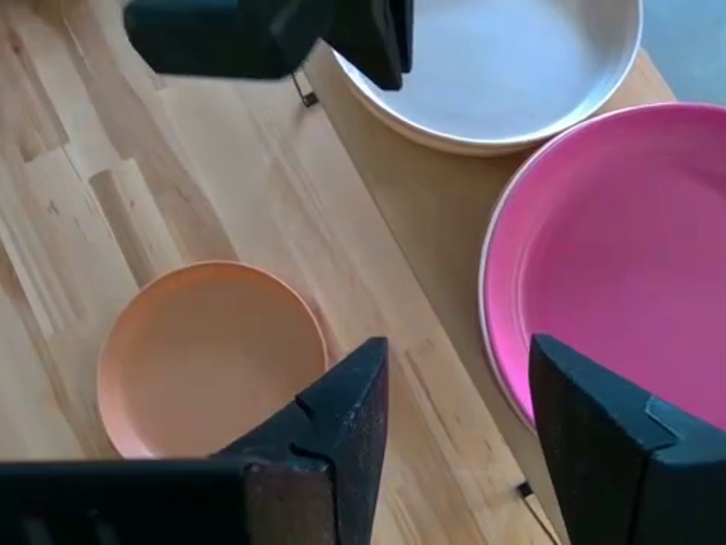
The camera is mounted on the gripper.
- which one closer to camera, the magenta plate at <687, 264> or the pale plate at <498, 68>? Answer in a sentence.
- Weighing the magenta plate at <687, 264> against the pale plate at <498, 68> for camera distance, the nearer is the magenta plate.
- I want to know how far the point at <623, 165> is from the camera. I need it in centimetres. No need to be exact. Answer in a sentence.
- Looking through the camera, the point at <623, 165> is about 25 cm away.
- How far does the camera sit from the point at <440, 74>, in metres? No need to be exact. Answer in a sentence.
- The camera is separated from the point at <440, 74> by 0.30 m.
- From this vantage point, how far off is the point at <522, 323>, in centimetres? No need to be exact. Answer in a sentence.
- The estimated depth of the point at <522, 323> from the camera is 24 cm.
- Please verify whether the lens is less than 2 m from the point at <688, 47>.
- yep
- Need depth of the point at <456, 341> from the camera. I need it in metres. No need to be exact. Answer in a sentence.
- Relative to the camera, the point at <456, 341> sits at a depth of 0.28 m.
